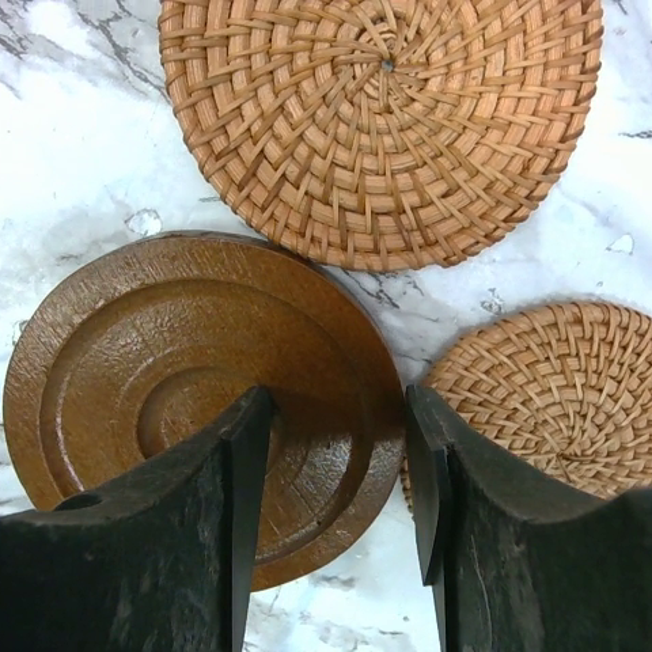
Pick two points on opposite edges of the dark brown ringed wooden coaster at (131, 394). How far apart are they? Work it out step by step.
Physical span ≈ 10.6 cm
Edge pixels: (26, 328), (398, 469)
Apparent span = sqrt((398 - 26)^2 + (469 - 328)^2) = 398 px
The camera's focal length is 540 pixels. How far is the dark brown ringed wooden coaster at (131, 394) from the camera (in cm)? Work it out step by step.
Distance = focal length * physical span / apparent span = 540 * 10.6 / 398 = 14.4 cm
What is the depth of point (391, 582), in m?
0.181
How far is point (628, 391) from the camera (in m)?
0.162
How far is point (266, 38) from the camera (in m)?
0.127
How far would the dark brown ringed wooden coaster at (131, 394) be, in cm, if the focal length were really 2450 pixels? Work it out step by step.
Distance = focal length * physical span / apparent span = 2450 * 10.6 / 398 = 65.3 cm
